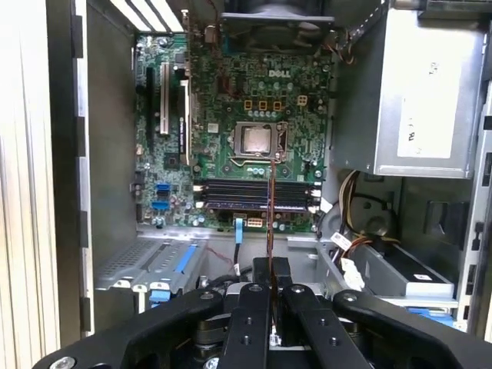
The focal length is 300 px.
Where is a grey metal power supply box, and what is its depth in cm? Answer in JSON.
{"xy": [407, 115], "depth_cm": 24.2}
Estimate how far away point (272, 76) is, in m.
0.377
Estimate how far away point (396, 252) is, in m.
0.338
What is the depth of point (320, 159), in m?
0.390
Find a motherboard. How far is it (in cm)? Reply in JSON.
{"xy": [223, 114], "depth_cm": 38.6}
